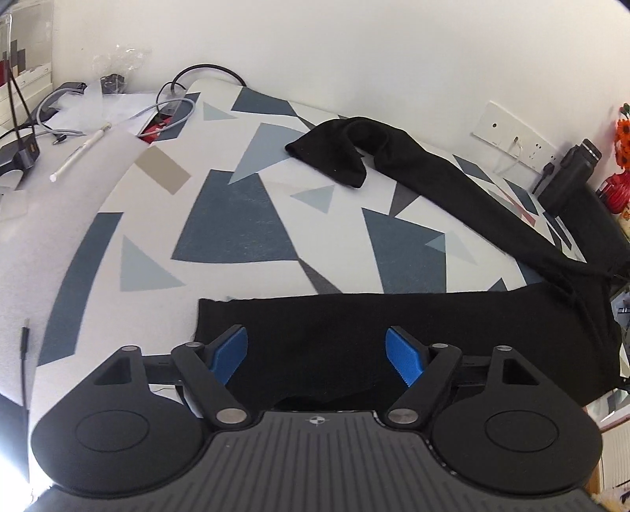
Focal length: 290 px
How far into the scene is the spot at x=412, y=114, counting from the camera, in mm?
503 mm.
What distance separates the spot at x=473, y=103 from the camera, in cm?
47.4 cm.
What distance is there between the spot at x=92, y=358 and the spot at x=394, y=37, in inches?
23.0 in.
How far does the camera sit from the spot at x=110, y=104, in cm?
32.3 cm.
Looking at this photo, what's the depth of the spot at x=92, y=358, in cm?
14.7 cm.
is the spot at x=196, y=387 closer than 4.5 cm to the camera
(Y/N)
N.
